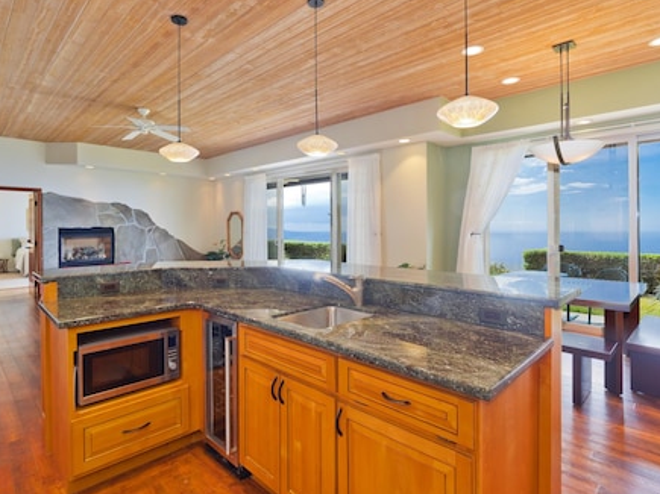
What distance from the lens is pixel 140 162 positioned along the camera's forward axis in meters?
7.48

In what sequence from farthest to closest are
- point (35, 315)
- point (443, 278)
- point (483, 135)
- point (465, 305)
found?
point (35, 315) → point (483, 135) → point (443, 278) → point (465, 305)

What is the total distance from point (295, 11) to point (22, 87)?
3346 millimetres

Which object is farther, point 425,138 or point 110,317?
point 425,138

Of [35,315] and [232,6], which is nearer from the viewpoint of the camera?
[232,6]

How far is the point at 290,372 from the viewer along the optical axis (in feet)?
5.73

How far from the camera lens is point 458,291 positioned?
190 centimetres

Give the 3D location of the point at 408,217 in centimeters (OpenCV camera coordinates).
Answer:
(103, -40, 516)

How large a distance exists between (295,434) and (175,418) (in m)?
0.95

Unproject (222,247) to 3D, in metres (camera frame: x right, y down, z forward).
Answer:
(-2.38, 0.00, 8.67)

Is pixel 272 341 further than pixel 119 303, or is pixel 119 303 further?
pixel 119 303

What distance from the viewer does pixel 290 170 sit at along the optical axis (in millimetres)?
7200

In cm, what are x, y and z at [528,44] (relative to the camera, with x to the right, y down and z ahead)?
(160, -163, 311)

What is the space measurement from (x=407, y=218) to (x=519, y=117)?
5.73 ft

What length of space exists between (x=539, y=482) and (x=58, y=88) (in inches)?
203

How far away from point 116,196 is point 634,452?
8203mm

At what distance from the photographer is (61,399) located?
6.82 ft

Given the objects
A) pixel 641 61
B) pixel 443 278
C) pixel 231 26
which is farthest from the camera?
pixel 641 61

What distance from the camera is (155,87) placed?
4.03 metres

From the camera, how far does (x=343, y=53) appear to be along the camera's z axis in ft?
10.7

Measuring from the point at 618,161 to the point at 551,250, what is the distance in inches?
46.9

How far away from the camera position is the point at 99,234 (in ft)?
24.6

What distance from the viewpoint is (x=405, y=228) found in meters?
5.19
